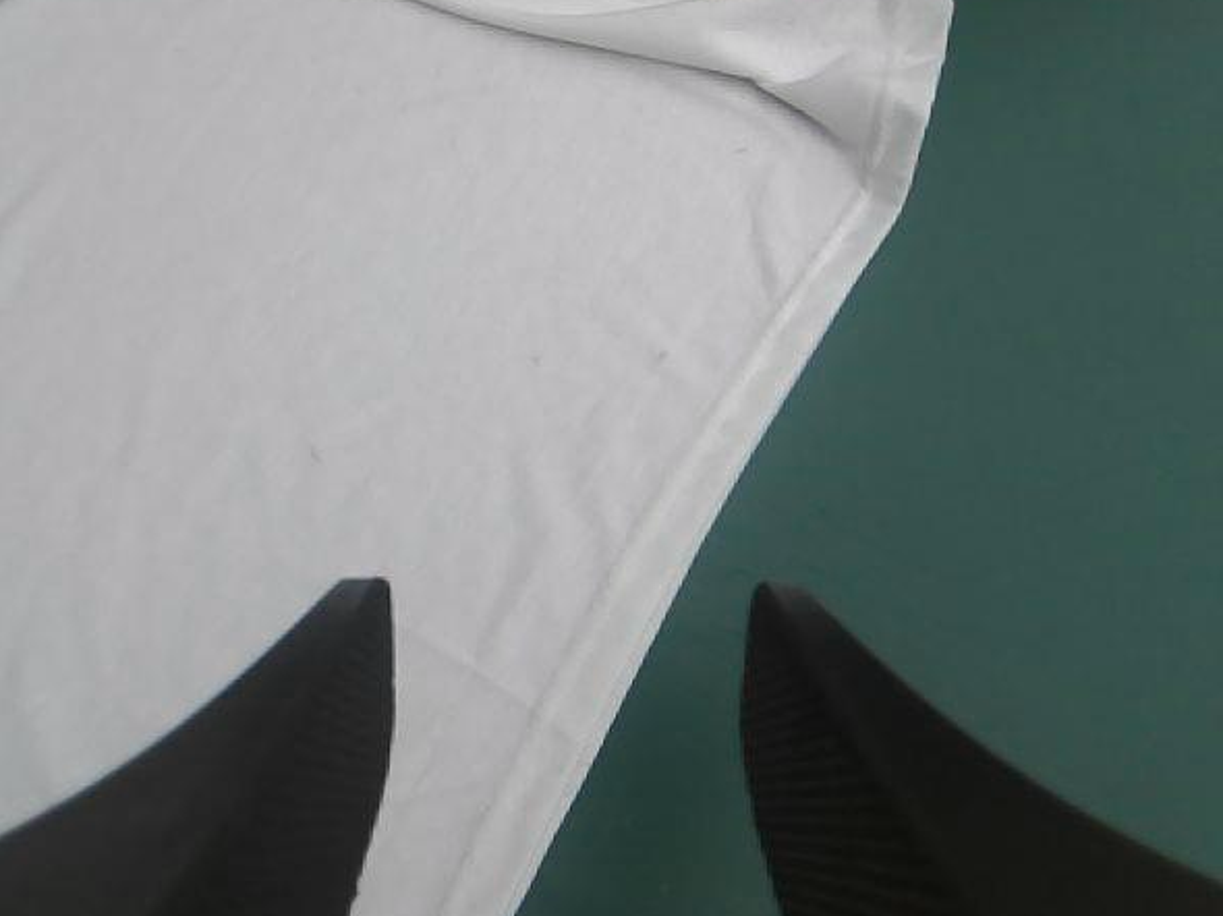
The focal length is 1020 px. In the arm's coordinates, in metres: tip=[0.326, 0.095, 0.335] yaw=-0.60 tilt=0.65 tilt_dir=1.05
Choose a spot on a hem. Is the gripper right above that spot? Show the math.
Hem: pixel (726, 454)
Spot straight below the gripper: (598, 673)
Error right in the picture ≈ 0.047 m
Error up in the picture ≈ 0.080 m
Picture right, in the arm's axes = (cos(yaw), sin(yaw)) = (cos(-0.60), sin(-0.60)) = (0.825, -0.565)
Picture up, in the arm's axes = (-sin(yaw), cos(yaw)) = (0.565, 0.825)
Move = error right * picture right + error up * picture up = 0.047 * (0.825, -0.565) + 0.080 * (0.565, 0.825) = (0.084, 0.039) m
Goal = tip + move = (0.326, 0.095) + (0.084, 0.039) = (0.410, 0.134) m
Length of the move = sqrt(0.084^2 + 0.039^2) = 0.093 m
Lined up (within 0.02 m)? 0.093 >= 0.02, so no
